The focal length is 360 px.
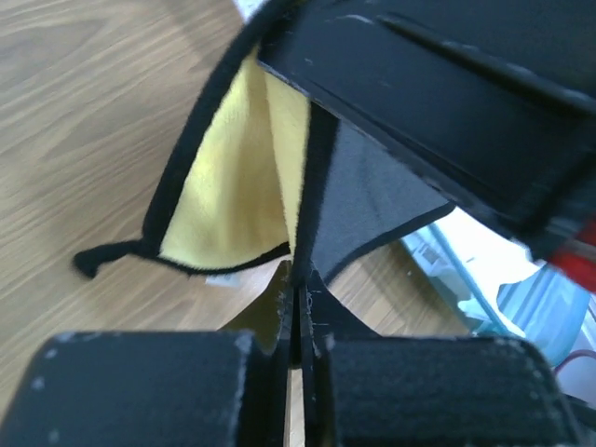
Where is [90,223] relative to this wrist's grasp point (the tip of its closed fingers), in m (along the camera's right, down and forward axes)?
(-0.148, -0.016, 0.110)

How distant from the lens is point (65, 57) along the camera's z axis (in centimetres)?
26.8

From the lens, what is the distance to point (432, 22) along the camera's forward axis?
2.63 inches

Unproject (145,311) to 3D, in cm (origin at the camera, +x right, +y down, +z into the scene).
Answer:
(-11.4, 6.7, 26.7)

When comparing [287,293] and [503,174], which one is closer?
[503,174]

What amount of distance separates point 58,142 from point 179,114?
0.298 feet

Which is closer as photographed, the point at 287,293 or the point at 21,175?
the point at 287,293

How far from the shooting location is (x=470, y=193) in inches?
2.42

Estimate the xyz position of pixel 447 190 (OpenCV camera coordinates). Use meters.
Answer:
(0.026, -0.005, 0.064)

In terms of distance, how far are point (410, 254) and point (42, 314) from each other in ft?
1.089

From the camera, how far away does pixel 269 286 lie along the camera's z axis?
112 millimetres

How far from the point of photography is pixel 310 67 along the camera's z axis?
0.081 metres

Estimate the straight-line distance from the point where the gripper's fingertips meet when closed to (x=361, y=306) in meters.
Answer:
0.226

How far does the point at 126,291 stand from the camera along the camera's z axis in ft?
0.863

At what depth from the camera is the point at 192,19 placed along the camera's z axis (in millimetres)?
319

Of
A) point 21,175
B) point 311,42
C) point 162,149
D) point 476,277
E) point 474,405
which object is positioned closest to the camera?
point 474,405

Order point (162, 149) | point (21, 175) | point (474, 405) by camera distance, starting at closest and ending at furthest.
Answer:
1. point (474, 405)
2. point (21, 175)
3. point (162, 149)

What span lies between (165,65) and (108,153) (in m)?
0.090

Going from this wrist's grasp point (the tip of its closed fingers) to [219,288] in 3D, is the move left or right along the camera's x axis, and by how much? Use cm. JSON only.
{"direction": "left", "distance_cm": 6.3}

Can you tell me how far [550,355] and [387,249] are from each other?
184 millimetres

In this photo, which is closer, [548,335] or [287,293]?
[287,293]

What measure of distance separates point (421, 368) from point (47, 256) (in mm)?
280

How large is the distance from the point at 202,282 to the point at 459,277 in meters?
0.230

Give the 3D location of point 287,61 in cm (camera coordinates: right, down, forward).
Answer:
(-0.3, -3.7, 8.6)

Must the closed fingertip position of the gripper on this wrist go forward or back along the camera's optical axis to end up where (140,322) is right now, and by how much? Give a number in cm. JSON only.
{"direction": "forward", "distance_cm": 11.5}

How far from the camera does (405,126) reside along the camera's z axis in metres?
0.069

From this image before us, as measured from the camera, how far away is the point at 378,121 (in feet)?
0.238
